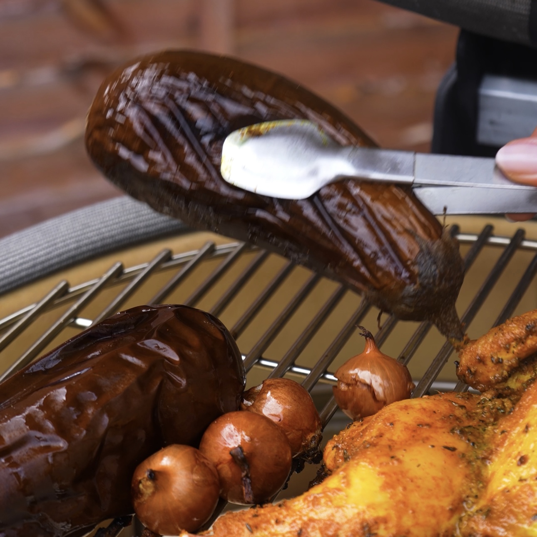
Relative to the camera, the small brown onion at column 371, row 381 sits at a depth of 0.562 meters.
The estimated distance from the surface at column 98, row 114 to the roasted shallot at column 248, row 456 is 0.206 meters.
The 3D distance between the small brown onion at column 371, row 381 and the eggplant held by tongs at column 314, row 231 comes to 0.081 meters.
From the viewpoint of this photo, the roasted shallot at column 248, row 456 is 0.516 meters away.
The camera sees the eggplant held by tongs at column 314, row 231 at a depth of 0.566 meters.
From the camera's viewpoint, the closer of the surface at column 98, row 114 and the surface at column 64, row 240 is the surface at column 98, row 114.
